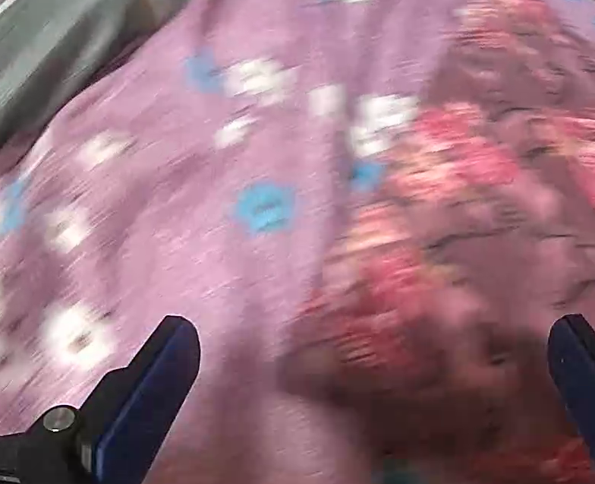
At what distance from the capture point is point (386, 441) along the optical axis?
0.133m

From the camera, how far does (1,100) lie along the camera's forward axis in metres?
0.187

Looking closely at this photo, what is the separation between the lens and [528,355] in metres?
0.131

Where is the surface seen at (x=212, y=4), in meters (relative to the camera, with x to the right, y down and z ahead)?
(-0.054, -0.136, 0.246)

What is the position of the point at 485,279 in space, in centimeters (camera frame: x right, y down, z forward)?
(6.1, 1.3, 14.4)

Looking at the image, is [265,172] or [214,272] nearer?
[214,272]

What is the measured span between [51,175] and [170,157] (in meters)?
0.053

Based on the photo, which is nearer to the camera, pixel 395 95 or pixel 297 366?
pixel 297 366

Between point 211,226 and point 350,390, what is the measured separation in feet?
0.273

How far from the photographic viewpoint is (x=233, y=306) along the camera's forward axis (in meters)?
0.160

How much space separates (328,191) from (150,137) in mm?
84

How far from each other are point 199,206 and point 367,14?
16.7 centimetres

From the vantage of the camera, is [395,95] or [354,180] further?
[395,95]

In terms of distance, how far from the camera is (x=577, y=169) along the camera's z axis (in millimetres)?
174

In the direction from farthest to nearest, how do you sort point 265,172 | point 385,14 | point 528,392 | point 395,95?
point 385,14
point 395,95
point 265,172
point 528,392

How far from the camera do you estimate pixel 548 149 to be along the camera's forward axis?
0.583 ft

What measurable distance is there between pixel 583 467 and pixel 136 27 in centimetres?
28.8

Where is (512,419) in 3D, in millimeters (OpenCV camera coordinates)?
(62, 55, 122)

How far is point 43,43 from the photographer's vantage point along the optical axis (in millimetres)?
199

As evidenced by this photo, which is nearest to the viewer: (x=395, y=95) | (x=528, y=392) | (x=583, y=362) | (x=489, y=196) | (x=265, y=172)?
(x=583, y=362)

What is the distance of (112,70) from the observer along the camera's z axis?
222mm

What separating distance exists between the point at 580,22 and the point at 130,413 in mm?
376

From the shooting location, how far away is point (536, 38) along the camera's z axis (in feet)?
0.768
